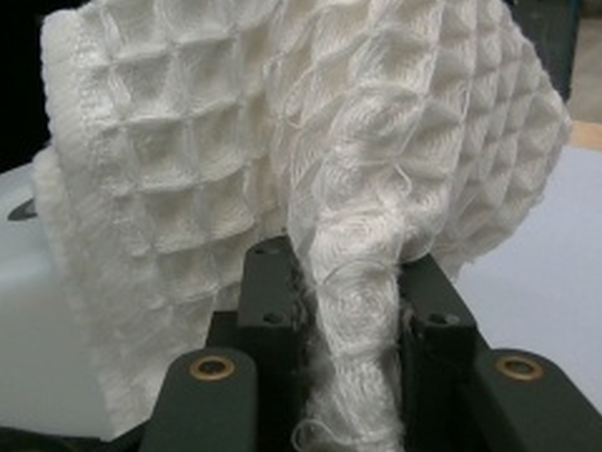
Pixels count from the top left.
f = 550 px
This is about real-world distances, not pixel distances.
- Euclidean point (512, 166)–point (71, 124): 9.4 cm
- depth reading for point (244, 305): 8.0 cm
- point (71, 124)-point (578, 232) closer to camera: point (71, 124)
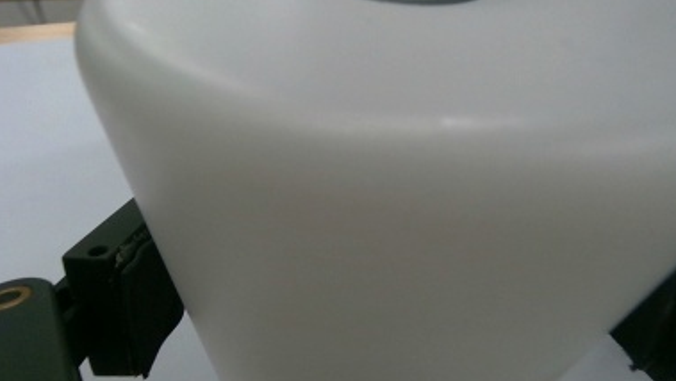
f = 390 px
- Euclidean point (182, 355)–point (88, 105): 20.6 cm
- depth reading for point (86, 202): 20.5 cm
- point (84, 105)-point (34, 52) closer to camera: point (84, 105)
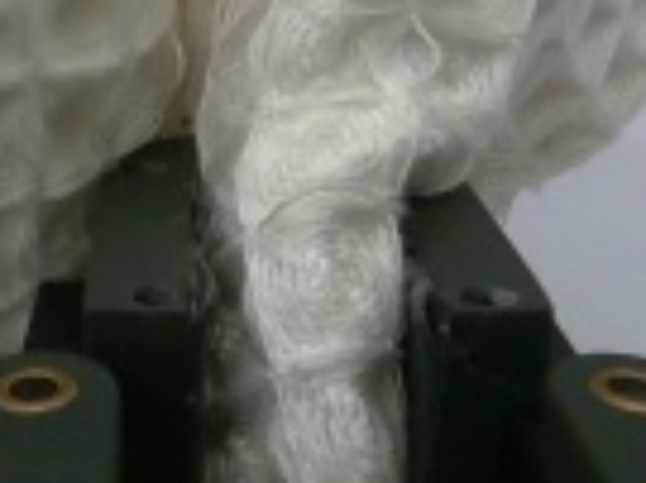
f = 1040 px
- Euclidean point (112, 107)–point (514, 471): 4.6 cm
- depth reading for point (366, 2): 8.9 cm
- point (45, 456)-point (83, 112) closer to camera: point (45, 456)
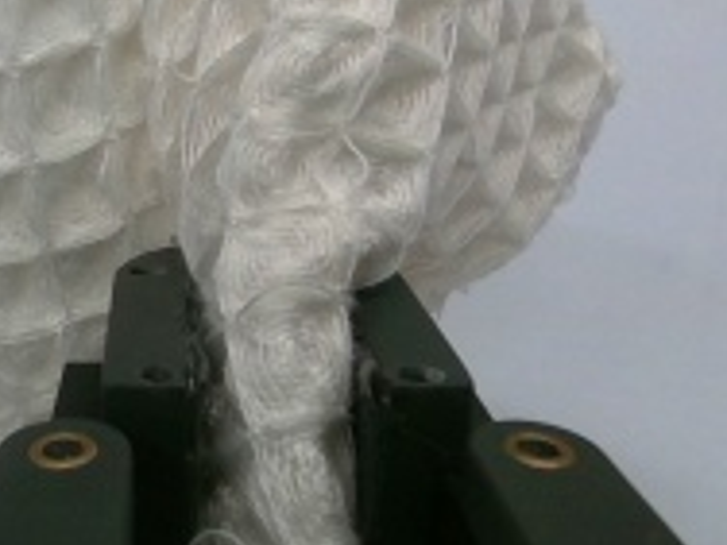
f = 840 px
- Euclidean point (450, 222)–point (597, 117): 4.4 cm
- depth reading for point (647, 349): 21.9 cm
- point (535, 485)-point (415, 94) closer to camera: point (535, 485)
